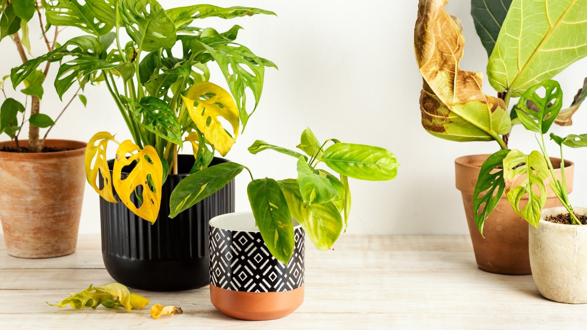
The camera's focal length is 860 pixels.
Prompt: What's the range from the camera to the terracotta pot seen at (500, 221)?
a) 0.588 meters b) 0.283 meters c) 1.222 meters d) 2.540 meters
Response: c

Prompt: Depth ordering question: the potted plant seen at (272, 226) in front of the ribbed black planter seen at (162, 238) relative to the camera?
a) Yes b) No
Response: a

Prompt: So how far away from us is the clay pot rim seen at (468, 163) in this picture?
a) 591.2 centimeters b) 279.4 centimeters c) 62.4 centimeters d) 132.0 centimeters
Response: d

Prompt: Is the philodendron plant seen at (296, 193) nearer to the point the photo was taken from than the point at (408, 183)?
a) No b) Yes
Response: b

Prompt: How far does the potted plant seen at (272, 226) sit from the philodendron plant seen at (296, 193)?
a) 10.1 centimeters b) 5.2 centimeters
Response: b

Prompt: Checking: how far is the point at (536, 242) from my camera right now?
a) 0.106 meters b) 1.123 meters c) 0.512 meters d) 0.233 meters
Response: b

